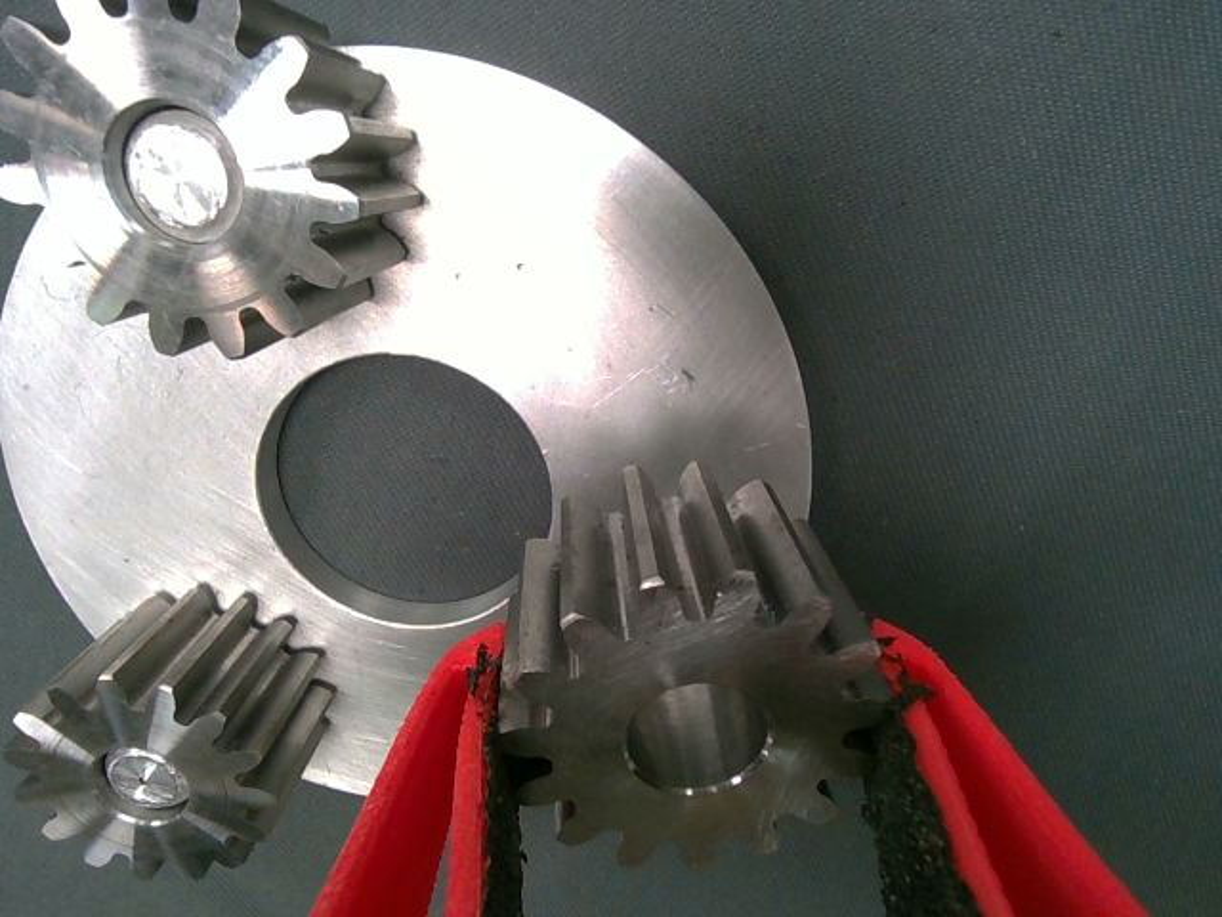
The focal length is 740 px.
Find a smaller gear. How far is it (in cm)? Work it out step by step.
Location: (688, 698)
Edge pixels: (695, 467), (695, 862)
Span in pixels = 862 - 467 = 395 px
Real span ≈ 4.7 cm
Distance from the camera = focal length * real span / span in pixels = 740 * 4.7 / 395 = 8.8 cm
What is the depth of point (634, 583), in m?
0.074
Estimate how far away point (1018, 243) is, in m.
0.121
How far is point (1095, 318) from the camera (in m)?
0.125
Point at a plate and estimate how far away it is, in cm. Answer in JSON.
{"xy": [631, 287], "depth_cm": 11.7}
